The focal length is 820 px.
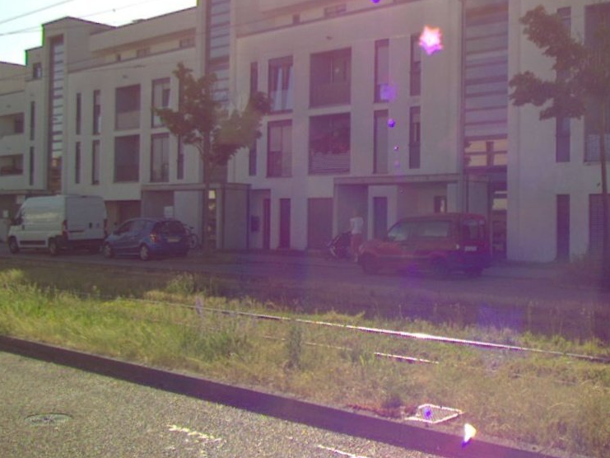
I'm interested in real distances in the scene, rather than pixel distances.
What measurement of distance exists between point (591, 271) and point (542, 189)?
9.47 meters

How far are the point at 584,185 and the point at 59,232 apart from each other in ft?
69.3

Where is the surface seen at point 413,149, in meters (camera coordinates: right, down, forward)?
(4.26, -3.00, 31.70)

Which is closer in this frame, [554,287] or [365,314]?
[365,314]

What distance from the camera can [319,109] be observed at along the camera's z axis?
116ft

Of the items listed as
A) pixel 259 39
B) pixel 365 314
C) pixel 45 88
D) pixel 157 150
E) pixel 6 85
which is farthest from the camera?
pixel 6 85

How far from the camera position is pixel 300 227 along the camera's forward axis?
3624cm

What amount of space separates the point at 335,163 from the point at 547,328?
24220 millimetres

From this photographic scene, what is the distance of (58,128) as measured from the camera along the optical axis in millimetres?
51613

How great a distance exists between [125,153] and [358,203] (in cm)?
2070

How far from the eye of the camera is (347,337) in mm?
10403

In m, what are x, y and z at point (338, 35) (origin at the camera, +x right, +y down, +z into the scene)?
(1.48, -7.95, 34.57)

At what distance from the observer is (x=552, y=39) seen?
1833 cm

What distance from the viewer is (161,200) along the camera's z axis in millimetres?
39922

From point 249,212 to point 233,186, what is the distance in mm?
1405

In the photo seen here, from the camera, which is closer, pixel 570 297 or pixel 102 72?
pixel 570 297

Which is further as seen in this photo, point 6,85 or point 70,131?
point 6,85

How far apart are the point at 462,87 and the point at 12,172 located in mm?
42034

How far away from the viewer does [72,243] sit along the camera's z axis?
35.4 meters

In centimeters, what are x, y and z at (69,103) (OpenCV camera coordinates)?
(-1385, -730, 5047)

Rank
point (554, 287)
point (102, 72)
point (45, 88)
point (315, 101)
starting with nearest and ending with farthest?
point (554, 287), point (315, 101), point (102, 72), point (45, 88)

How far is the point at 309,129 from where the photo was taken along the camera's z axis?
3595 cm

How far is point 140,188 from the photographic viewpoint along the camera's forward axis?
45.0 meters
